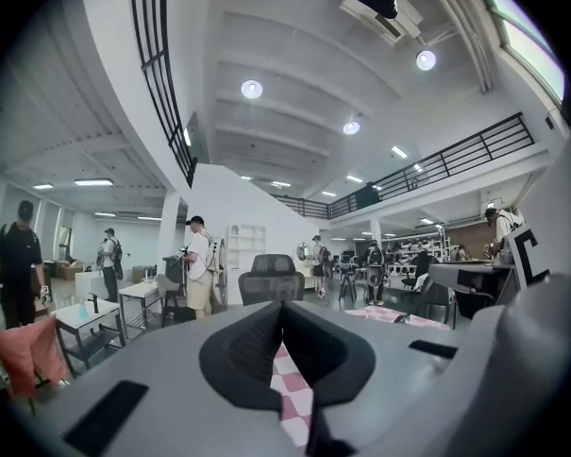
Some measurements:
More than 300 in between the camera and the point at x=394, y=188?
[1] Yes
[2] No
[2]
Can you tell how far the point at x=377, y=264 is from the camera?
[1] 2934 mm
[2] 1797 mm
[1]
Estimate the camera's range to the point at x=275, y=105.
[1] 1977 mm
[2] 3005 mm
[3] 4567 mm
[3]
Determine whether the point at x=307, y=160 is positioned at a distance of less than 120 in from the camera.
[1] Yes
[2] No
[2]
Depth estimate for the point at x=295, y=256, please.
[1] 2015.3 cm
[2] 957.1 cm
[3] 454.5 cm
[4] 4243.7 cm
[3]
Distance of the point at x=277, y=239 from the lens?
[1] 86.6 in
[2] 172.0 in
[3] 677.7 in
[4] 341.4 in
[2]
